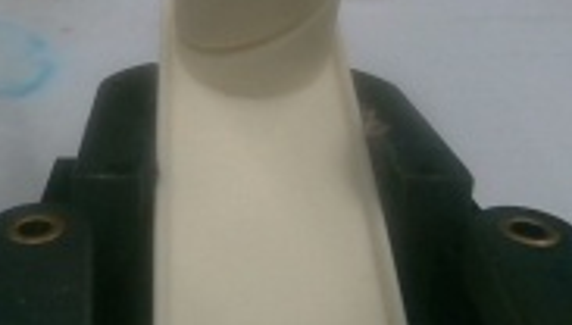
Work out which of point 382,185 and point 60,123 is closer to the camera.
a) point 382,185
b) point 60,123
a) point 382,185
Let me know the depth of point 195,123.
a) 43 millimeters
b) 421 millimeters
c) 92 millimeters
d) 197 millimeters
c) 92 millimeters
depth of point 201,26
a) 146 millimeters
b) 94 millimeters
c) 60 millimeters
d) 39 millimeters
b) 94 millimeters
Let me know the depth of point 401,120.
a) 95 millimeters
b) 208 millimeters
a) 95 millimeters
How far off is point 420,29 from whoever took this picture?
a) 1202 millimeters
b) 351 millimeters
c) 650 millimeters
b) 351 millimeters
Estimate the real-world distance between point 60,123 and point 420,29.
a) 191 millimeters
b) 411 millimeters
a) 191 millimeters
